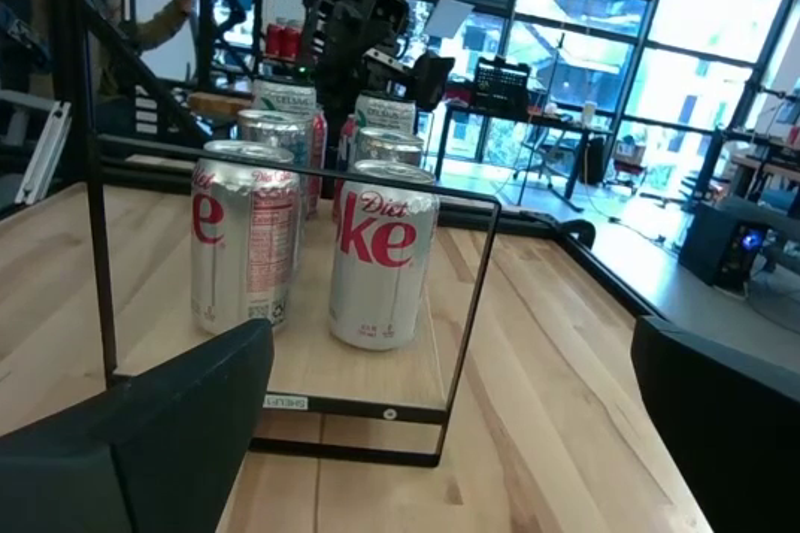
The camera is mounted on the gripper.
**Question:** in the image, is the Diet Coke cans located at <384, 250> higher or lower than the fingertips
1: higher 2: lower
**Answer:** 1

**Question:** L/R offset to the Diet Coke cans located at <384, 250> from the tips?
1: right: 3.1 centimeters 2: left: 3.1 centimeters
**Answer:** 2

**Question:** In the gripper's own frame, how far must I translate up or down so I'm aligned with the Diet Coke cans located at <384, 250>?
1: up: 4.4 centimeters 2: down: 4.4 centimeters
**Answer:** 2

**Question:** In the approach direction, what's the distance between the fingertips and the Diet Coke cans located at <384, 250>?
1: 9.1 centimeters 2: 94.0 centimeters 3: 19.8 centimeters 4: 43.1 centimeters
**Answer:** 3

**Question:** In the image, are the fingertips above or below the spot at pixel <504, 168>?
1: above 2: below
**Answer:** 2

